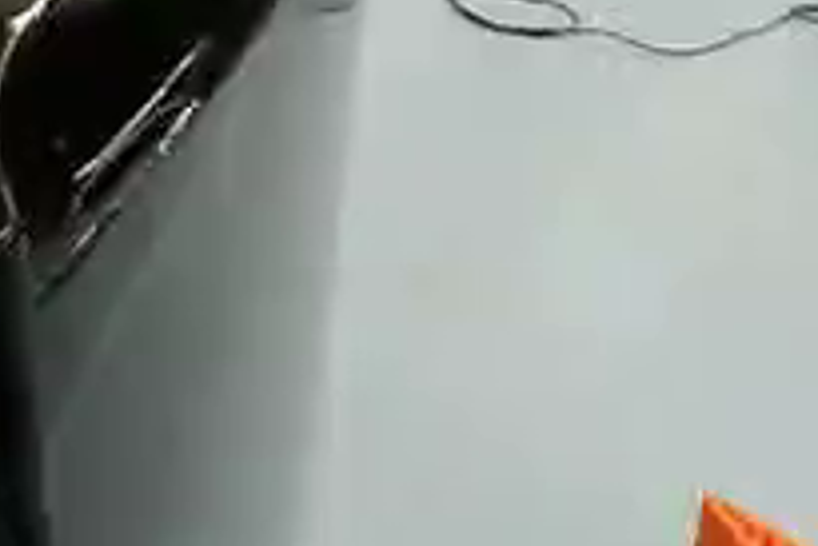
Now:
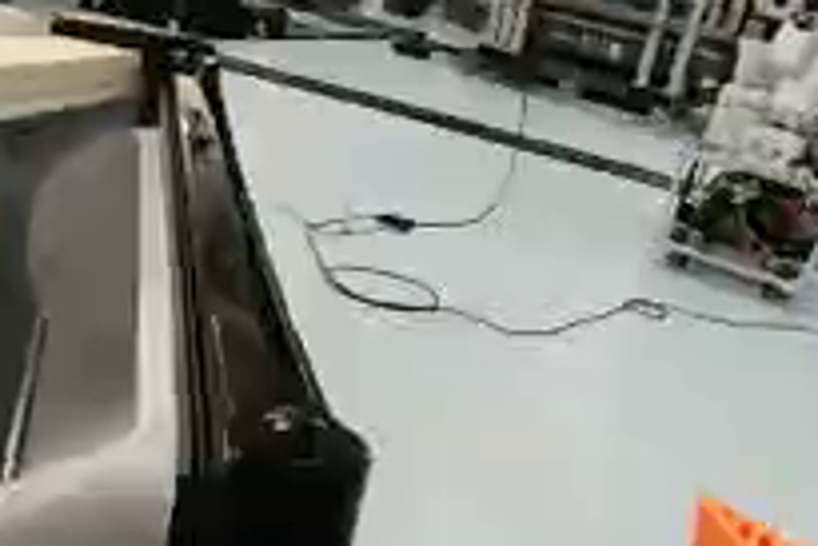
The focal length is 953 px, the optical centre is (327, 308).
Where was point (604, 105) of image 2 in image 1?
out of view
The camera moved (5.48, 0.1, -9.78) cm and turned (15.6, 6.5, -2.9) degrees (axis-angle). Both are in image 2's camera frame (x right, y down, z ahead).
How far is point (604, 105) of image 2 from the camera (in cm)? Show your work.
In image 1: out of view, so can't triangulate
Depth by eye ≈ 611.1 cm
